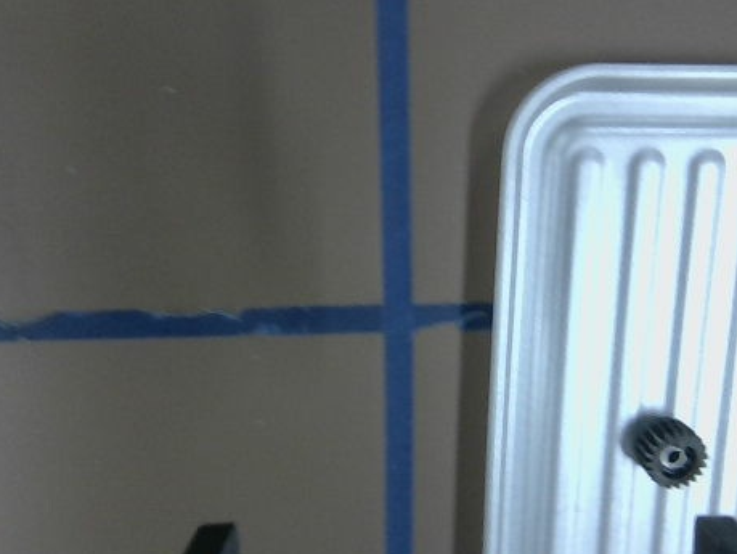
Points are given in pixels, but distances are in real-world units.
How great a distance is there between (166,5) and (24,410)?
0.461ft

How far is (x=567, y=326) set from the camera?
24.8 cm

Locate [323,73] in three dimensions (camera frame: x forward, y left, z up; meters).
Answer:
(0.232, 0.014, 0.064)

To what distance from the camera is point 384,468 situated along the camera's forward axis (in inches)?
10.25

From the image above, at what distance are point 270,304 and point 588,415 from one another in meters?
0.12

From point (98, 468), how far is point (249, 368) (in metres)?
0.06

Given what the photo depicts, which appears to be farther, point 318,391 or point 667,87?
point 318,391

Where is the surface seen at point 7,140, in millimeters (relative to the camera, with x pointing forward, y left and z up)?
(237, 112, 43)

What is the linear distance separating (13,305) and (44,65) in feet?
0.26

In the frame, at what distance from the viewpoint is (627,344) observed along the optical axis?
250 mm

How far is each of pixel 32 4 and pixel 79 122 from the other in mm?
37

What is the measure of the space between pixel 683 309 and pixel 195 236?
16.5 centimetres

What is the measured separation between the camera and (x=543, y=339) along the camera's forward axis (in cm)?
24.9

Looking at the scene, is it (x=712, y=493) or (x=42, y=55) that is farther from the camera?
(x=712, y=493)

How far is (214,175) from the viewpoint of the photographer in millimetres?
239

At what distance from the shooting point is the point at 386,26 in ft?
0.75

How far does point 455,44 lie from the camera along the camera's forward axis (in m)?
0.23

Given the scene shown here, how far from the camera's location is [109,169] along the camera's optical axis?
0.24 meters

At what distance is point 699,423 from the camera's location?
25.6cm

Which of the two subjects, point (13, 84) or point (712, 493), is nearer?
point (13, 84)

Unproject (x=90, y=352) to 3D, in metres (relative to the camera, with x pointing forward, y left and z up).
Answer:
(0.251, 0.091, -0.025)
